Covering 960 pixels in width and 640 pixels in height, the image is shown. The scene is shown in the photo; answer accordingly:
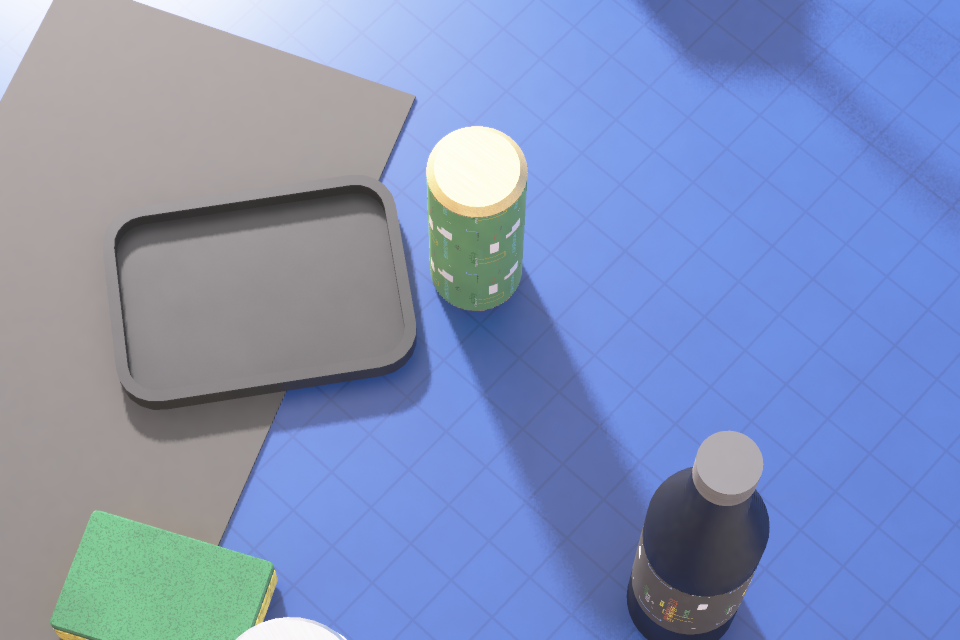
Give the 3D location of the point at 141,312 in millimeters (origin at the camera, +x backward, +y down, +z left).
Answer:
(-1226, -4, 193)

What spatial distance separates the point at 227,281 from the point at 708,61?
12.59 inches

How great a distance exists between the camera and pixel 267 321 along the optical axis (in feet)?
4.02

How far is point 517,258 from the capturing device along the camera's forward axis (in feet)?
3.91

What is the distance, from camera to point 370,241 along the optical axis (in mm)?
1243

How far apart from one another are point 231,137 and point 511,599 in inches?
12.80

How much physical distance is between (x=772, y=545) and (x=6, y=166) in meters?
0.50

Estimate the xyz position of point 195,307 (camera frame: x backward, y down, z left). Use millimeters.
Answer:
(-1227, -7, 163)

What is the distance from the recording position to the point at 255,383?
1.20m

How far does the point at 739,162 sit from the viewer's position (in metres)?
1.27

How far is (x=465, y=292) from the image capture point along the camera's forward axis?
1.21m

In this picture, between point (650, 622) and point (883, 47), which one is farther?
point (883, 47)

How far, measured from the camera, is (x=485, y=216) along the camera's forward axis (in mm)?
1113

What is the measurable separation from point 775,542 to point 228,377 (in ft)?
1.05

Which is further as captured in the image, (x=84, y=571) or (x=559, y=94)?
(x=559, y=94)

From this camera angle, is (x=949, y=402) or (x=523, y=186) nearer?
(x=523, y=186)

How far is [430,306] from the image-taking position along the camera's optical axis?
1.23 m
